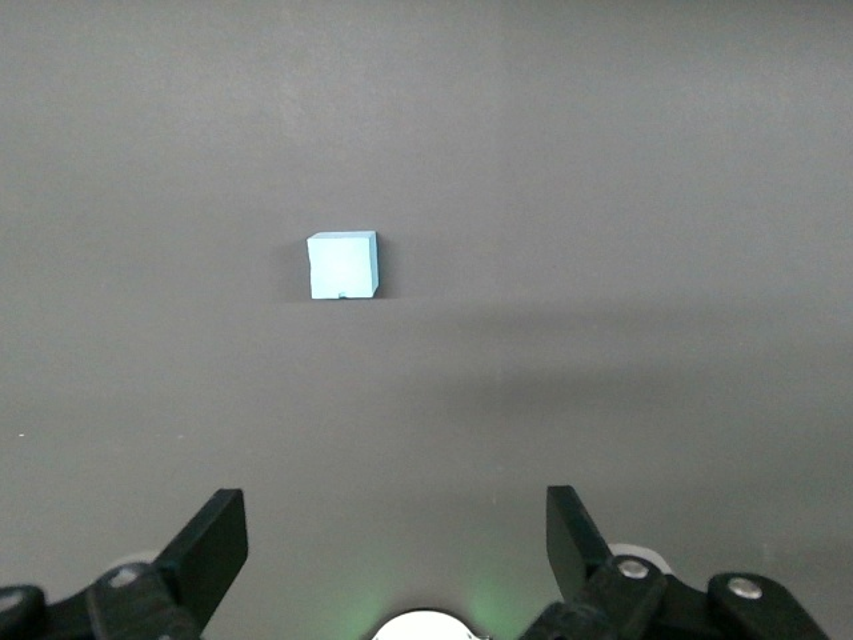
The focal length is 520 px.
**Sideways move to line up with the block, please. Answer in cm. Round it.**
left 8

**Still short of the block after the jaws advance 16 centimeters straight ahead? (yes/no)**
yes

